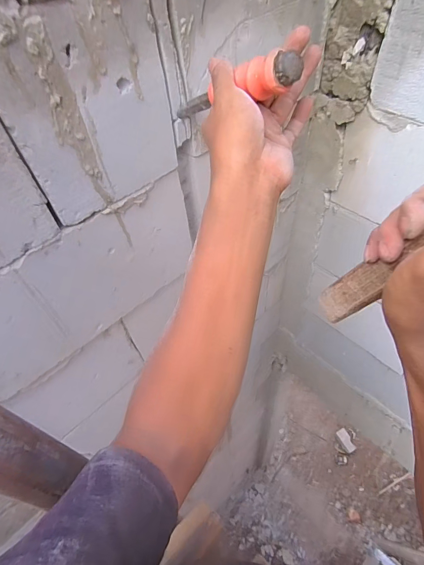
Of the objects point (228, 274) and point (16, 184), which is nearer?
point (228, 274)

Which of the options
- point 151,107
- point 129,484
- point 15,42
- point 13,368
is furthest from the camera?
point 13,368

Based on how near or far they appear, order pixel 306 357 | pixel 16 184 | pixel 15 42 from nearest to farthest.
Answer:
pixel 15 42, pixel 16 184, pixel 306 357

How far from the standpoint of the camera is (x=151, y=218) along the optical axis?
18.73 inches

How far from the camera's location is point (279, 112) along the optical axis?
0.316 meters

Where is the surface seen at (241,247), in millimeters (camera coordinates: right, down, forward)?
(24, -28, 272)

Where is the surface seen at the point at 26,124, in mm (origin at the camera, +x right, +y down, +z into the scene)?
(-168, -143, 307)

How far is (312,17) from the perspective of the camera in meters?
0.463

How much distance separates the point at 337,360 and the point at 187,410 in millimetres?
875

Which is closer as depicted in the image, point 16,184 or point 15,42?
point 15,42

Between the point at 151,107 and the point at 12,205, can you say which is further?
the point at 151,107

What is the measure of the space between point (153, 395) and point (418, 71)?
53.5 cm

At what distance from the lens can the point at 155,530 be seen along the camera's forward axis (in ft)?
0.771

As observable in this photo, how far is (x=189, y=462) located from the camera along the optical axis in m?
0.296

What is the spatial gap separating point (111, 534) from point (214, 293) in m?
0.174

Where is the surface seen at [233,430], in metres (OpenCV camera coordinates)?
(0.101, 0.698, 1.591)

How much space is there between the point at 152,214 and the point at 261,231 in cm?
23.9

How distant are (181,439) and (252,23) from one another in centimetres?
46.7

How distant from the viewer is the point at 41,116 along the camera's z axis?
310mm

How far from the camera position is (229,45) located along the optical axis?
1.315ft

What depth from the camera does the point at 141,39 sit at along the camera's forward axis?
0.331m

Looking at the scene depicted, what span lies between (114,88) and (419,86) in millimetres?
415

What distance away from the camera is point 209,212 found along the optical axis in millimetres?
272
